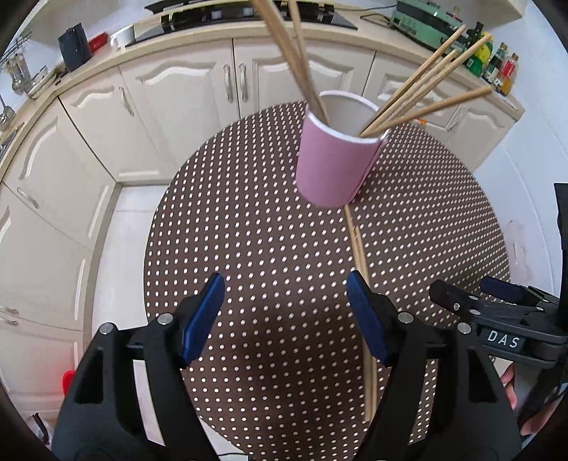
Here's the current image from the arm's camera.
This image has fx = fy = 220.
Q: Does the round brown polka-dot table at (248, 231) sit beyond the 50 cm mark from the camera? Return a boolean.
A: false
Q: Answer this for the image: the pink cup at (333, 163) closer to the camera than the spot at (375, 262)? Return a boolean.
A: true
